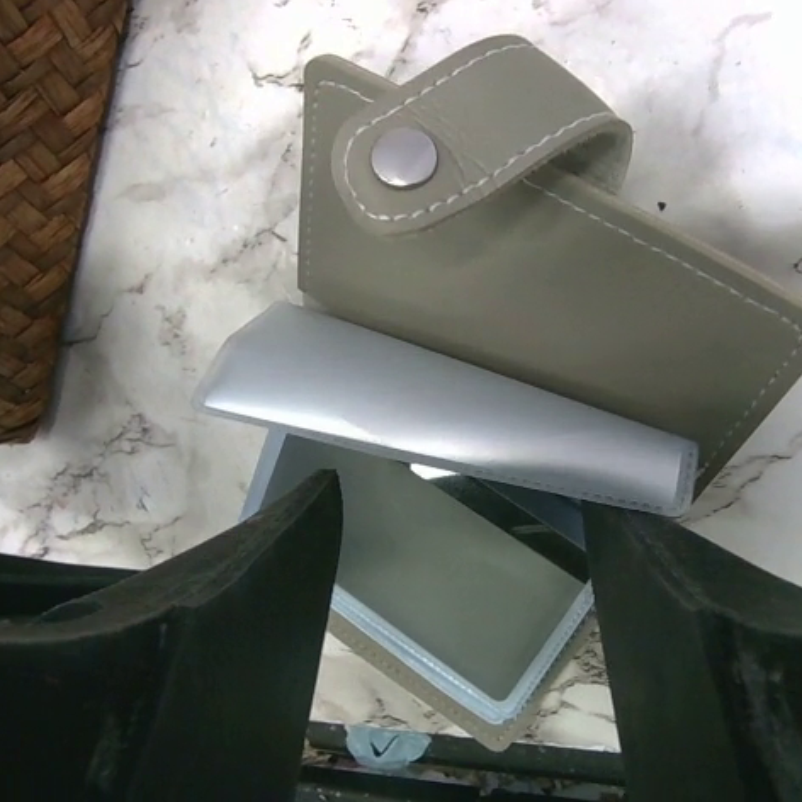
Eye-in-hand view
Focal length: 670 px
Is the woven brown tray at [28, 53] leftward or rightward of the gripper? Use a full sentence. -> Relative to the end effector, the woven brown tray at [28, 53] falls on the left.
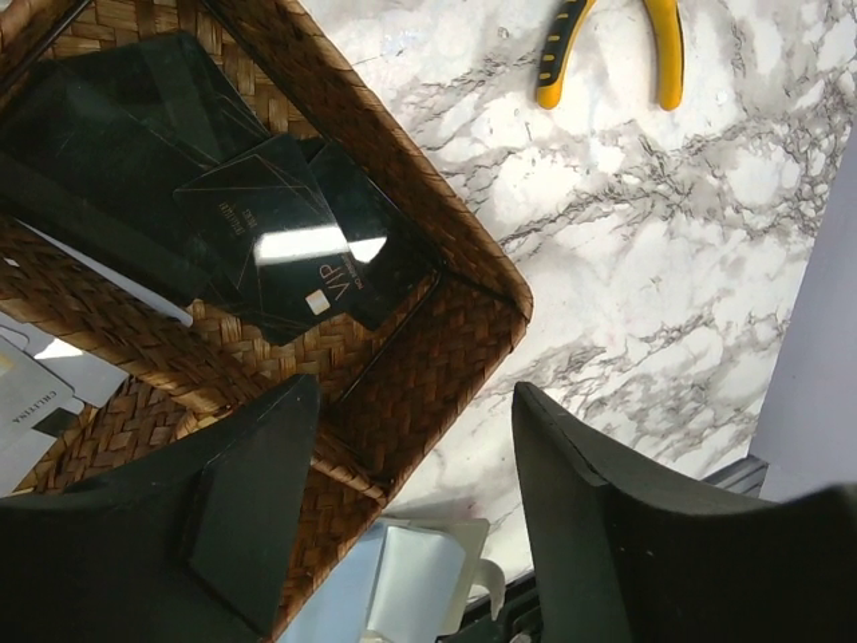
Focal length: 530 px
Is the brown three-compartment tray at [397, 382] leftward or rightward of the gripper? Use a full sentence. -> Relative to the end effector, the brown three-compartment tray at [397, 382] falls on the left.
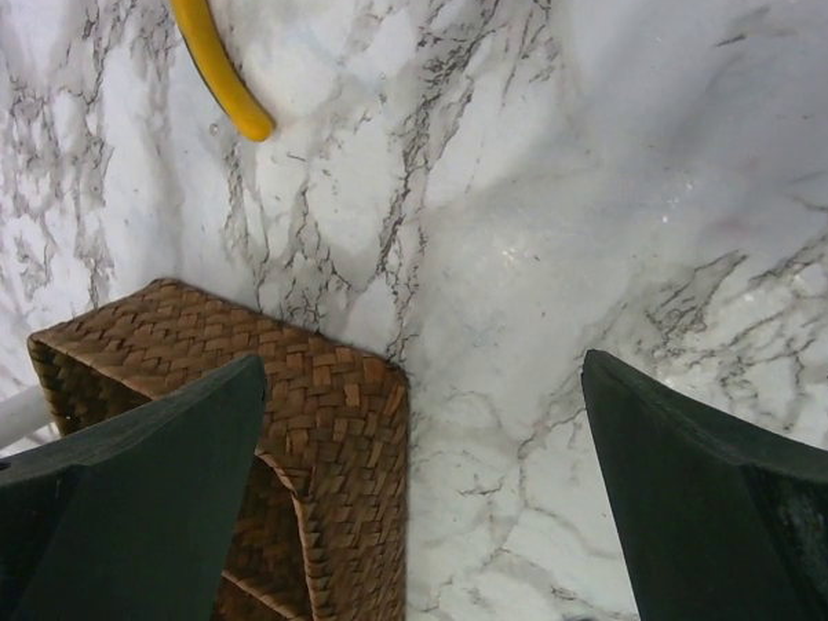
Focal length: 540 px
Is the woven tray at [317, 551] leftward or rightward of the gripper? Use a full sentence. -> Relative to the end effector, the woven tray at [317, 551] falls on the left.
